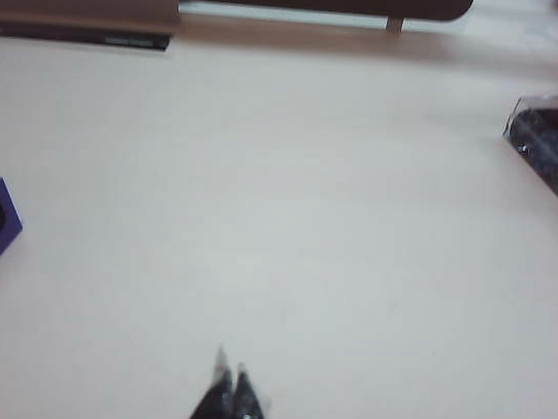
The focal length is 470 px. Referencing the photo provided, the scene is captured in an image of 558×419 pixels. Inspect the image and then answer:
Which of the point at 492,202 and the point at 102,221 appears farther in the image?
the point at 492,202

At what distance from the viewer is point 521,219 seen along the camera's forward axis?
415 mm

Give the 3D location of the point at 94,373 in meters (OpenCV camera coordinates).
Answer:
(-0.110, 0.098, 0.284)

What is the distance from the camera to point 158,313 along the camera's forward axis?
318 millimetres

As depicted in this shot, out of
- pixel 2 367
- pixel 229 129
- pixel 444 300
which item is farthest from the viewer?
pixel 229 129

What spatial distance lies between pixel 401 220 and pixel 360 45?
0.36 m

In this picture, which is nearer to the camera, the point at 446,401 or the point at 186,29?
the point at 446,401

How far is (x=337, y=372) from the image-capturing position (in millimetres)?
295

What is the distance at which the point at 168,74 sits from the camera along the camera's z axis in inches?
22.37

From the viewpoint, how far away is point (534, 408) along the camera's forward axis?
0.29m

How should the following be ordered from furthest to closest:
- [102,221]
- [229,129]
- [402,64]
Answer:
[402,64]
[229,129]
[102,221]

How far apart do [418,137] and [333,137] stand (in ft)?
0.30

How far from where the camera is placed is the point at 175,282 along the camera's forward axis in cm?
33.8

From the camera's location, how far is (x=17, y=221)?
0.36 metres

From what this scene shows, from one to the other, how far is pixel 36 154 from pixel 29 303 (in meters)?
0.18

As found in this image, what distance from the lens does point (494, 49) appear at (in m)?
0.69

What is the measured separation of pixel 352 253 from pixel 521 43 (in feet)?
1.80

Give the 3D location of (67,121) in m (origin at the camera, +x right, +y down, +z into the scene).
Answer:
(-0.217, -0.090, 0.479)

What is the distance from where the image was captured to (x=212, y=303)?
12.86 inches

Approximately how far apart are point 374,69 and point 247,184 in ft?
0.97

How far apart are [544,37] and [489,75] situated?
0.21 metres

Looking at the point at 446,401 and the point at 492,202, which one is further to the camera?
the point at 492,202

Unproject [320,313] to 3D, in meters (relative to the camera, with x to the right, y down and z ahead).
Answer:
(0.029, 0.072, 0.327)
